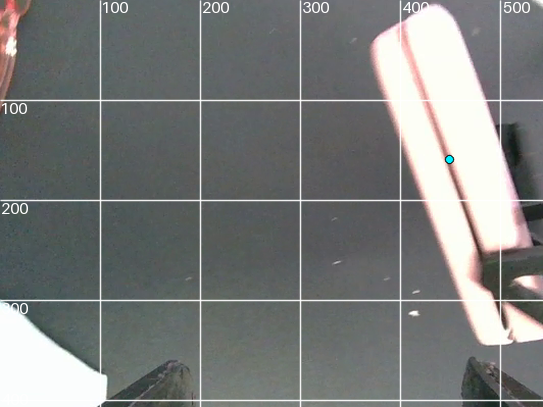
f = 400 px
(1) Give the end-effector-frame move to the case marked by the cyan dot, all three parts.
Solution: Should be 0.051 m right, 0.030 m up and 0.101 m forward.
